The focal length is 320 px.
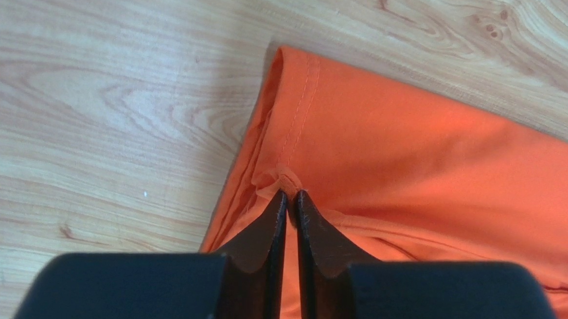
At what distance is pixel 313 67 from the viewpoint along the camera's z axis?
16.3 cm

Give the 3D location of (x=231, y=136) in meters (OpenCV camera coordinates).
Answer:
(-0.028, -0.012, 0.172)

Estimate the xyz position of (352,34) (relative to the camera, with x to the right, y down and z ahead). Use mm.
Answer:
(36, -66, 165)

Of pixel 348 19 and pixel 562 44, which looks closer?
pixel 348 19

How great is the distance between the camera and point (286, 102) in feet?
0.547

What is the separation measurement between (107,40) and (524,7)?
227 millimetres

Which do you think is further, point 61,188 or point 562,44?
point 562,44

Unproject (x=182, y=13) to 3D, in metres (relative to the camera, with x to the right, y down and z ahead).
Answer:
(-0.047, -0.068, 0.146)

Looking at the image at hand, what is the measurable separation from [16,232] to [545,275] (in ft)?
1.197

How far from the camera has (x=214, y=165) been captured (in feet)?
0.575

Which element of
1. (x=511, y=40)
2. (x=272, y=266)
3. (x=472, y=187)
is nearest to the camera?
(x=272, y=266)

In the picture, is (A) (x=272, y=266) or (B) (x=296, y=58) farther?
(B) (x=296, y=58)

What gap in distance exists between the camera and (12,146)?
5.99 inches

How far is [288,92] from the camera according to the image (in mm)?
165

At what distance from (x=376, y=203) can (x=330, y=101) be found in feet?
0.236

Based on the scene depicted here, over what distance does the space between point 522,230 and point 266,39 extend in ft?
0.758

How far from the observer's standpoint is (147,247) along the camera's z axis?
18.5cm

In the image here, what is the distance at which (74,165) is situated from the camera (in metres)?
0.161

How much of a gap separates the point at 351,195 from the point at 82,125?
0.150 m

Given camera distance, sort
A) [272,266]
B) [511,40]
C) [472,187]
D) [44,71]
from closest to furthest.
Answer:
[272,266] → [44,71] → [511,40] → [472,187]

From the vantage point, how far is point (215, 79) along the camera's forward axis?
159mm

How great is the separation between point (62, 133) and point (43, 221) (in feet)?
0.166

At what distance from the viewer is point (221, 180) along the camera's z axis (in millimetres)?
179
